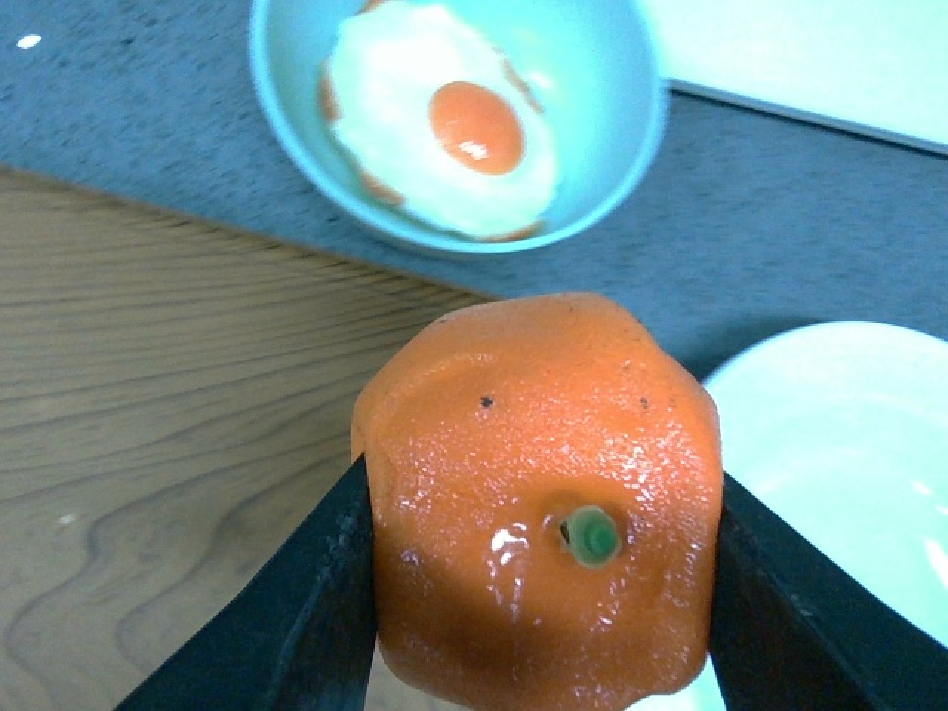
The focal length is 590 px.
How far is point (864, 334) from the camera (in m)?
0.220
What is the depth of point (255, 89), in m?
0.223
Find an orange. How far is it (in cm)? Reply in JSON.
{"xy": [525, 414], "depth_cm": 8.1}
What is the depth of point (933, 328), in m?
0.271
